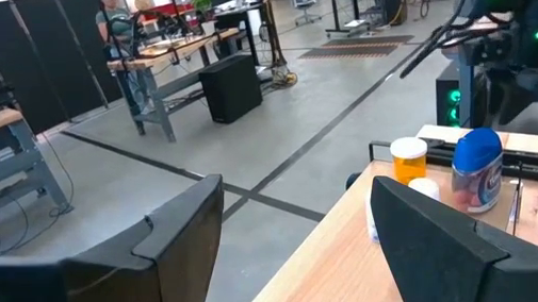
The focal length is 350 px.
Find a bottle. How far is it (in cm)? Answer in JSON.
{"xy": [477, 156], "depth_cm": 37.4}
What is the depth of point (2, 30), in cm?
395.4
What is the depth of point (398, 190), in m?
0.093
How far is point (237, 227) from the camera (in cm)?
210.1
